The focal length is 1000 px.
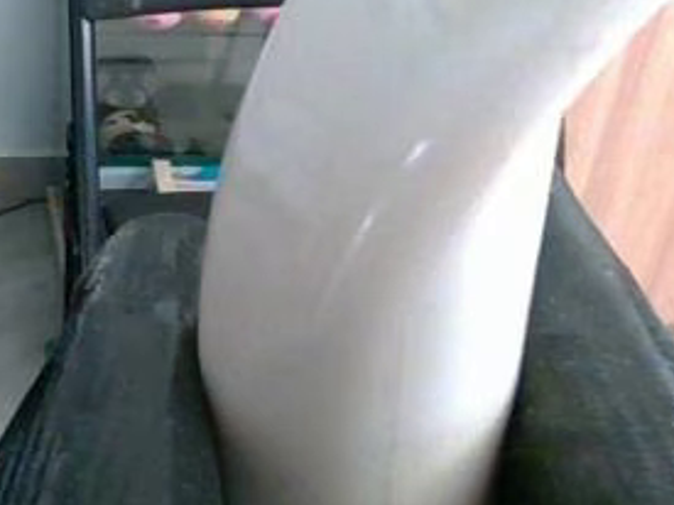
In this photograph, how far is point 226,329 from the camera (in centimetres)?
6.3

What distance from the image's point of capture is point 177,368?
0.211ft

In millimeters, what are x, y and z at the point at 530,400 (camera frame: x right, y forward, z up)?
(12, 67, -10)

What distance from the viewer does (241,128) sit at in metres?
0.063

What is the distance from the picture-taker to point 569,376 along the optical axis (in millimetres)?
66

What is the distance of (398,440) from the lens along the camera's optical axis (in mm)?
63

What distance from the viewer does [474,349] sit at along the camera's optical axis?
61 mm

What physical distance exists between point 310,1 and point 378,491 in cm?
3.2

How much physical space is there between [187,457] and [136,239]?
29 mm

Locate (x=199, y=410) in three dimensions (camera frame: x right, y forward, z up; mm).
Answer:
(-9, 63, -10)

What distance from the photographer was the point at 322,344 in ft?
0.195

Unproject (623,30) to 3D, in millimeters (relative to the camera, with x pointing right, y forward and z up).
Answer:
(18, 66, 14)

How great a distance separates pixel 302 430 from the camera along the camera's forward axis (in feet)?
0.205

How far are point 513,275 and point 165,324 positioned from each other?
0.024m

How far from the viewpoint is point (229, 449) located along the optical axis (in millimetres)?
66
